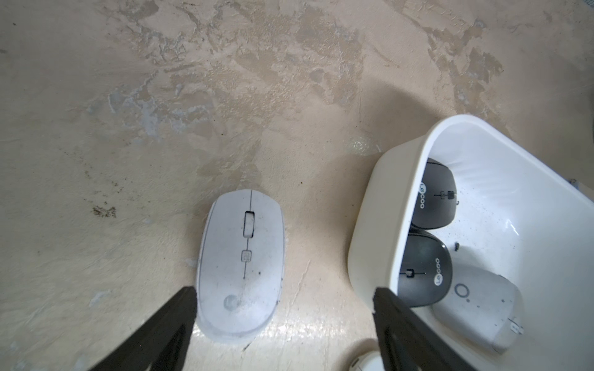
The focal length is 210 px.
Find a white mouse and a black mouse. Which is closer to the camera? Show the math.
White mouse: at (242, 251), depth ~ 13.2 cm
Black mouse: at (425, 267), depth ~ 16.7 cm
Depths: 13.2 < 16.7
Answer: white mouse
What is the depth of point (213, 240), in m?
0.131
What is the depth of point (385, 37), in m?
0.209
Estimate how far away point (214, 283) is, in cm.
12.4
